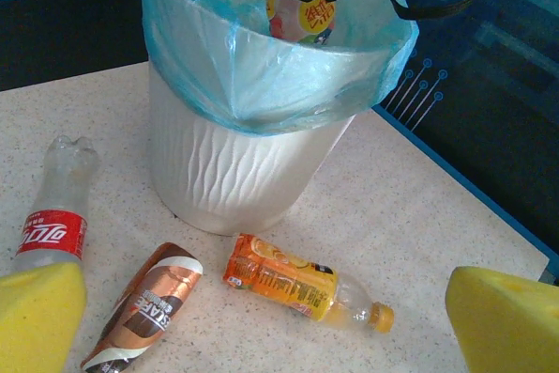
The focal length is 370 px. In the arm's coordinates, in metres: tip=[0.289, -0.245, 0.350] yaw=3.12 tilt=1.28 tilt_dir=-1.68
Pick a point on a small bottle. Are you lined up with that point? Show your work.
Small bottle: at (55, 224)
Going straight down, the gripper lands: below the picture
Offset right in the picture ≈ -0.146 m
Offset up in the picture ≈ 0.167 m
Picture right, in the arm's axes = (cos(yaw), sin(yaw)) = (cos(3.12), sin(3.12)) = (-1.000, 0.022)
Picture up, in the arm's axes = (-sin(yaw), cos(yaw)) = (-0.022, -1.000)
Move = offset right × picture right + offset up × picture up = -0.146 × (-1.000, 0.022) + 0.167 × (-0.022, -1.000) = (0.142, -0.170) m
Target = tip + move = (0.289, -0.245) + (0.142, -0.170) = (0.431, -0.415) m
Length of the move = √(0.142² + (-0.170)²) = 0.222 m
Lined up (within 0.02 m)? 0.222 ≥ 0.02, so no
